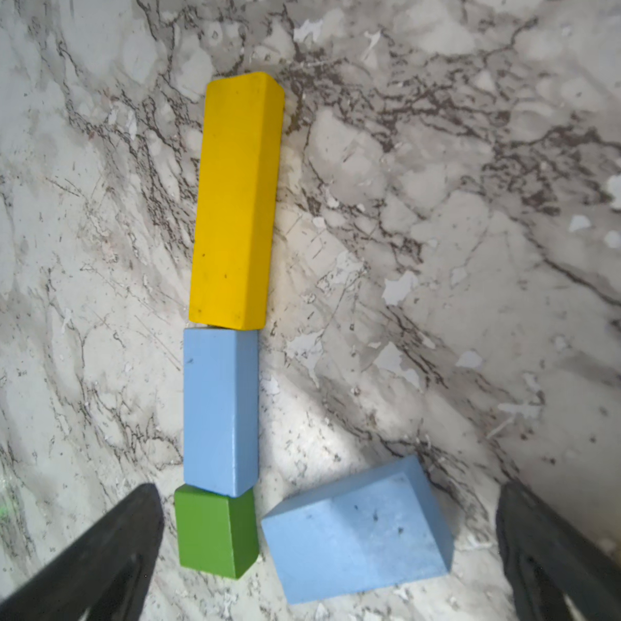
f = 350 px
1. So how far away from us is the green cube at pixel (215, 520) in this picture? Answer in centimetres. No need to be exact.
Close to 14 cm.
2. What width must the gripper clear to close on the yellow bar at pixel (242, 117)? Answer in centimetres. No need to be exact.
I'd say 3 cm.
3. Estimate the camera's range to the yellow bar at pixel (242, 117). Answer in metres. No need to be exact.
The depth is 0.13 m.
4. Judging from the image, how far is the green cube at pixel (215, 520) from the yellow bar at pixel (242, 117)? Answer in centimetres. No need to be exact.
roughly 15 cm
